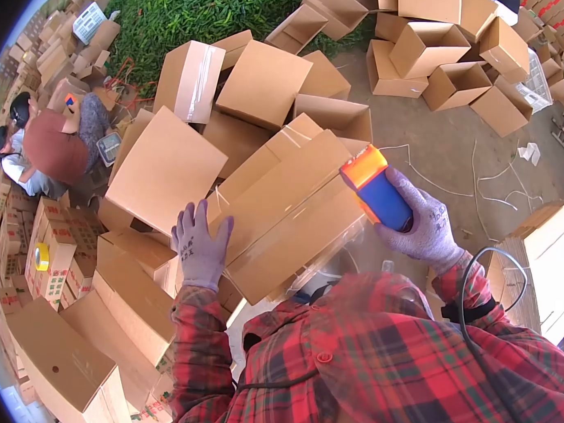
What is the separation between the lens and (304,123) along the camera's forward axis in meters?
0.818

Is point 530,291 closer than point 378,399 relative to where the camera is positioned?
No

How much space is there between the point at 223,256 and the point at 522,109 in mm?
1770

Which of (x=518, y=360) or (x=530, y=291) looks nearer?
(x=518, y=360)

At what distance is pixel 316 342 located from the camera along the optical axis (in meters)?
0.241

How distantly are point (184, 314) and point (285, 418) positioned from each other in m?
0.214

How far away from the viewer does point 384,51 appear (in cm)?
114.2

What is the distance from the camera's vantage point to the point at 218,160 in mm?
842

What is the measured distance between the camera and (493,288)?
25.17 inches

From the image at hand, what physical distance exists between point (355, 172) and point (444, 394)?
0.913 feet

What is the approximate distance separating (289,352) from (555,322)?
998mm

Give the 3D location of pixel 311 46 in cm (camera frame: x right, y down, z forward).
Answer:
(13.1, -113.0, 144.2)

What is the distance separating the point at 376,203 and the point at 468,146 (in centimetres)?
138.2

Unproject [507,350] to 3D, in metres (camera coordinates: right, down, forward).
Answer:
(0.204, 0.135, 0.136)

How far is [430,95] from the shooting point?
1183mm

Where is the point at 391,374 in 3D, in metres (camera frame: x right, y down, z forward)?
(0.090, 0.147, 0.174)

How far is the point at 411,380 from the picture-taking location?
0.160m

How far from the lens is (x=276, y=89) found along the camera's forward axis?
0.987 meters

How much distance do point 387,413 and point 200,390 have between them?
0.261 meters

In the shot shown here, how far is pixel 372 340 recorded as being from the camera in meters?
0.222
